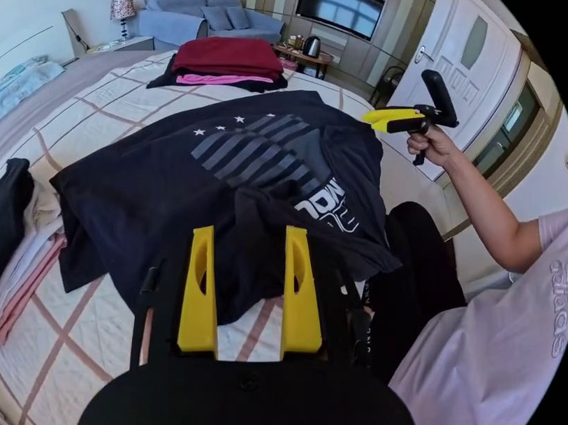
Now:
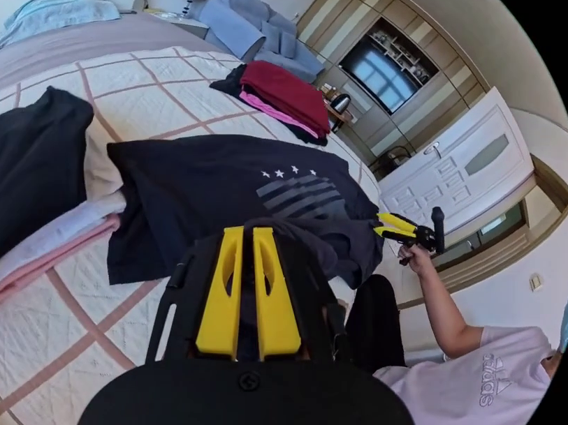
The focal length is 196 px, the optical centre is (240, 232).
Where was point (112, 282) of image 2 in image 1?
[67, 290]
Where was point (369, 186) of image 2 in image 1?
[357, 108]
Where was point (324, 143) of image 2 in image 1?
[284, 84]
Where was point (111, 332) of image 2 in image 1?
[73, 333]
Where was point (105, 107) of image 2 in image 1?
[56, 153]
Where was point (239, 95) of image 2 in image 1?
[176, 80]
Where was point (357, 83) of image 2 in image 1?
[322, 23]
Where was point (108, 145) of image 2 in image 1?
[50, 180]
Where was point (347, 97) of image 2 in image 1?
[315, 39]
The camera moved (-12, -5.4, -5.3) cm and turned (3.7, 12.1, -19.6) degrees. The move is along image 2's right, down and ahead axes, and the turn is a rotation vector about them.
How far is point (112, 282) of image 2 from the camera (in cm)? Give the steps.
Same point in image 1: (67, 290)
Lens distortion: too large to triangulate
Estimated depth ≈ 17.7 cm
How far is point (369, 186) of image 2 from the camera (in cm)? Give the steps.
Same point in image 1: (357, 108)
Lens distortion: too large to triangulate
Estimated depth ≈ 63.8 cm
